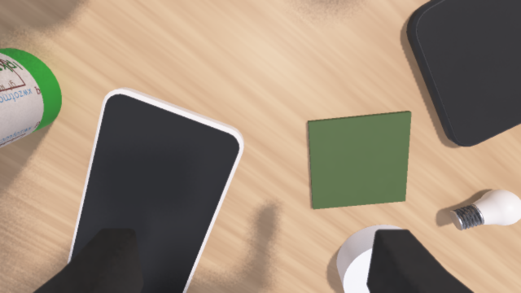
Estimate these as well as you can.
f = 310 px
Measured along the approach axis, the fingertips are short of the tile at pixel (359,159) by 8.6 cm.
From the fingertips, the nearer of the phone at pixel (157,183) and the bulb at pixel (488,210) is the phone.
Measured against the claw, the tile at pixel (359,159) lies right.
